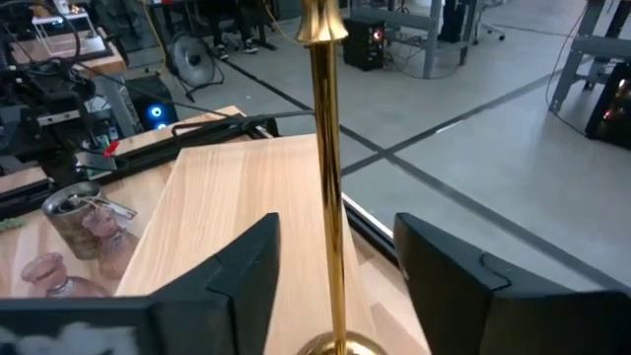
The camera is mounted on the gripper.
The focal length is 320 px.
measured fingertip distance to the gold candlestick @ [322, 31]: 2.5 in.
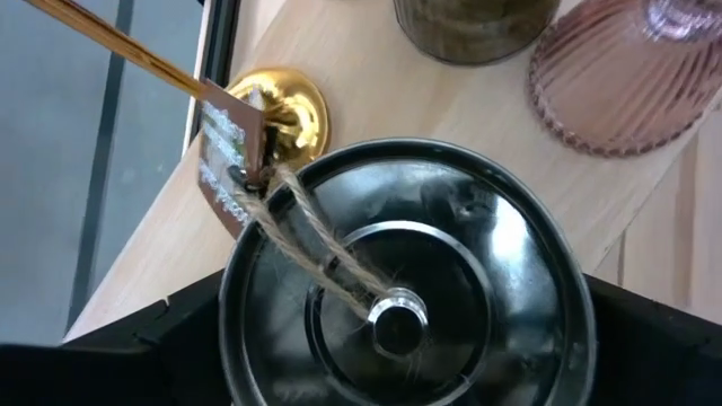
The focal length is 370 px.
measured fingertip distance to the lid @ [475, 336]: 1.5 in.
